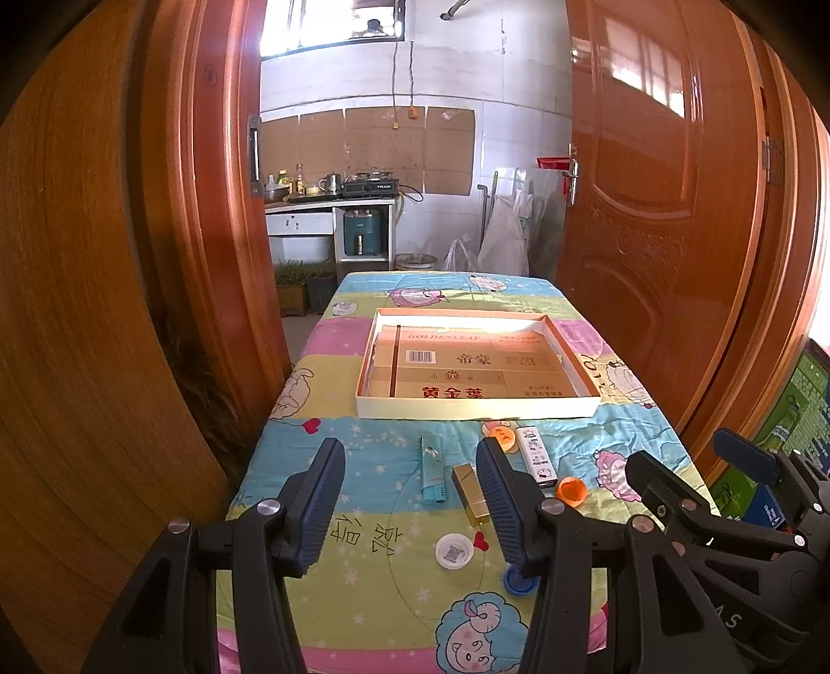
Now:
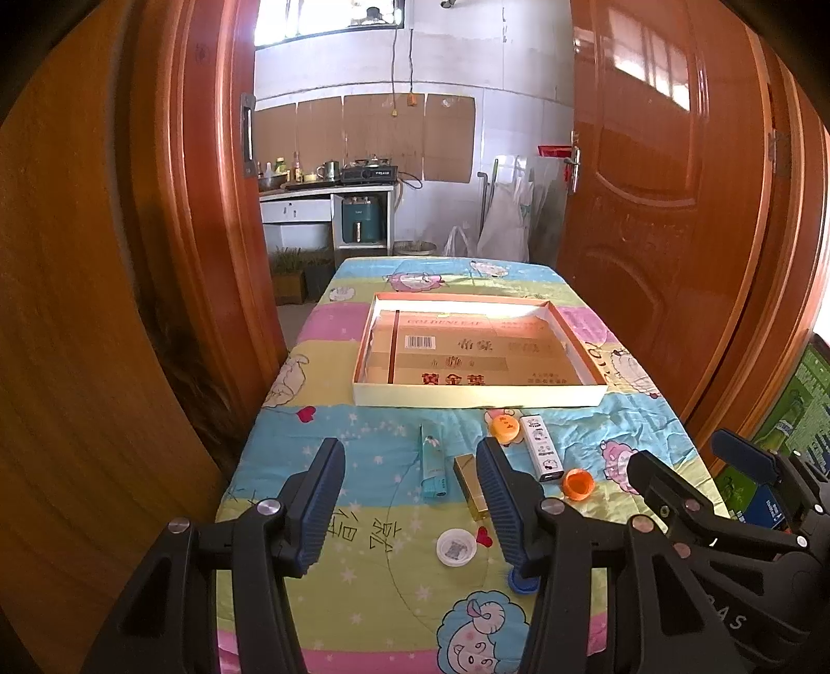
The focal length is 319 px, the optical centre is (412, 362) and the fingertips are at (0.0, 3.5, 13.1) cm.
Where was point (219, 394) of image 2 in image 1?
[227, 403]
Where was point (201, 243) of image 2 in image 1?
[210, 260]
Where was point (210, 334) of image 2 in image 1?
[218, 346]
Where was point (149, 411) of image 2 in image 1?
[161, 419]
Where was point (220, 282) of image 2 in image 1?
[229, 297]
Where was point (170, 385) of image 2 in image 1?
[181, 393]
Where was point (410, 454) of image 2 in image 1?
[410, 464]
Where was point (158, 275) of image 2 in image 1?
[169, 289]
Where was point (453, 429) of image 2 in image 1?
[451, 440]
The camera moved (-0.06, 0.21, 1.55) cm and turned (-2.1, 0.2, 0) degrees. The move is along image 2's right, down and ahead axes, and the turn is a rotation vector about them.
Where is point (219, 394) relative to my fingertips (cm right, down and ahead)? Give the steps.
Same point in image 1: (227, 403)
Lens distortion: too large to triangulate
Depth ≈ 27.6 cm
Right of the camera ≈ -19.2 cm
Down from the camera ≈ 3.1 cm
From the fingertips = (right, down, depth) - fingertips = (-19.2, 3.1, 27.6) - (0.0, 3.5, 13.1) = (-19.2, -0.4, 14.5) cm
Between the fingers? no
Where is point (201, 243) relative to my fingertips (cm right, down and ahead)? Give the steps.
Same point in image 1: (210, 260)
Lens distortion: too large to triangulate
Depth ≈ 22.3 cm
Right of the camera ≈ -18.8 cm
Down from the camera ≈ -10.6 cm
From the fingertips = (right, down, depth) - fingertips = (-18.8, -10.6, 22.3) - (0.0, 3.5, 13.1) = (-18.8, -14.1, 9.2) cm
Between the fingers? no
